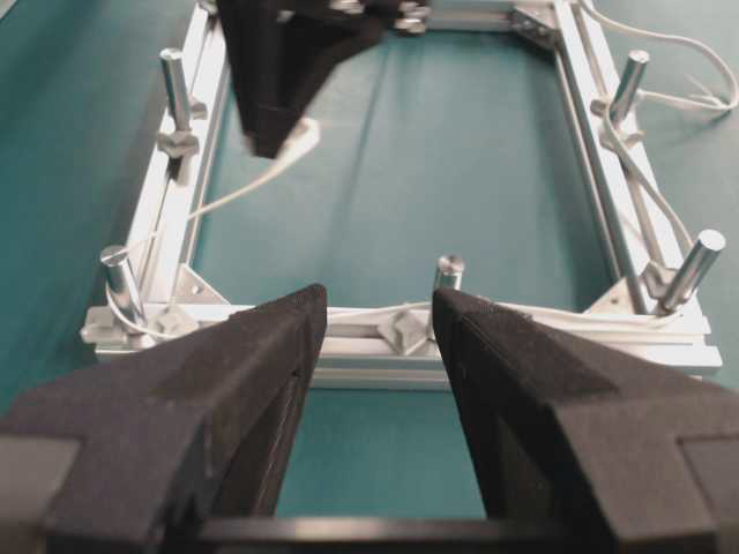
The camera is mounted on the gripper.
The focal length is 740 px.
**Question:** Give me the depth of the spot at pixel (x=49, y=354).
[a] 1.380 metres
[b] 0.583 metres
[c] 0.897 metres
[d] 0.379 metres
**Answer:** d

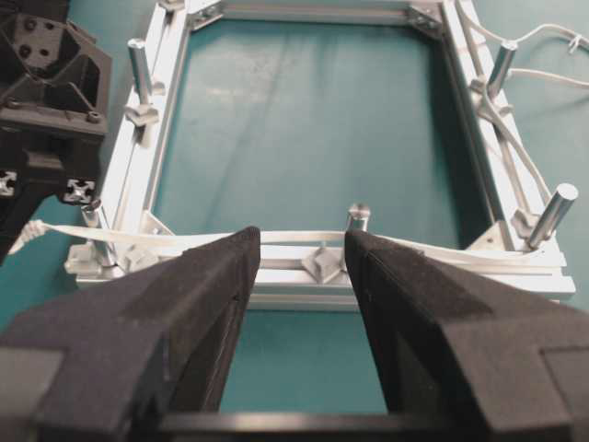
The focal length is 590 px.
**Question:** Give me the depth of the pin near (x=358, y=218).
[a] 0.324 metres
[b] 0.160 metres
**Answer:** a

